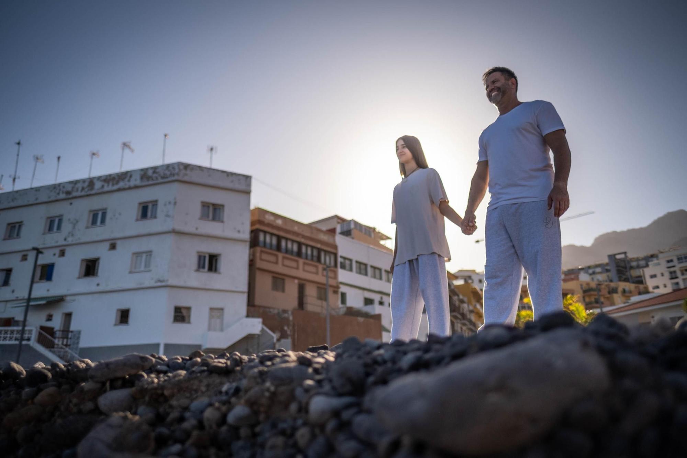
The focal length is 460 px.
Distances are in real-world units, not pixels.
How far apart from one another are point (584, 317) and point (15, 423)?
26.9m

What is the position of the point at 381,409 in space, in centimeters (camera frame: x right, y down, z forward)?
(11, 55, 141)

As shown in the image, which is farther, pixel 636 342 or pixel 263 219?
pixel 263 219

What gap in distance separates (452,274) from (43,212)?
5033 centimetres

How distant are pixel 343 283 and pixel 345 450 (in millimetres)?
37576

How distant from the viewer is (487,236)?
381cm

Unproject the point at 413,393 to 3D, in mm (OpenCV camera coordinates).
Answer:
(205, 484, 1368)

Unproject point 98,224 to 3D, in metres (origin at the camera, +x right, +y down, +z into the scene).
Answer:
(-15.12, -0.28, 28.69)

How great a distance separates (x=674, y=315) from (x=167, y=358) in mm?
25982

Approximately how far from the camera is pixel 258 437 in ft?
6.77

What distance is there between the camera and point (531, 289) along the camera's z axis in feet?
11.2

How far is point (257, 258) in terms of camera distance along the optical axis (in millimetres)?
30422

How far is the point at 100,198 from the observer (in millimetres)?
29156

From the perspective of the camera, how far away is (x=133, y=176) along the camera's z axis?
1136 inches

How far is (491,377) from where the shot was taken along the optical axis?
1323 mm

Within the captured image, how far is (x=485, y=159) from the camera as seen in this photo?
430 cm

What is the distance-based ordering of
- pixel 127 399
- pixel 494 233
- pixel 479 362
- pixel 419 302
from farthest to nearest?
1. pixel 419 302
2. pixel 494 233
3. pixel 127 399
4. pixel 479 362

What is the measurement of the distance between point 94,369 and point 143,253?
26353 mm

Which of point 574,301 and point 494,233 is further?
point 574,301

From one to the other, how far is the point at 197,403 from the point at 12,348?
26.7m

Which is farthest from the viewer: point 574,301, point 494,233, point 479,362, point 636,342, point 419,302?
point 574,301

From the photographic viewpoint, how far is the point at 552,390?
4.26ft

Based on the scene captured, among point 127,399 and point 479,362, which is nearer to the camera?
point 479,362
